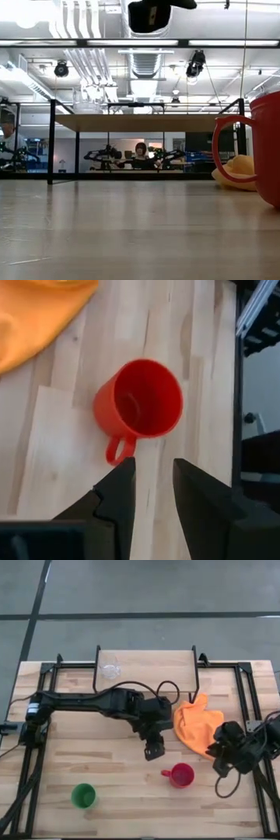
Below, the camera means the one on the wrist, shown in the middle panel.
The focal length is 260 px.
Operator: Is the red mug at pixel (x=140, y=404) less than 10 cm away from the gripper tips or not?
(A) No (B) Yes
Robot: A
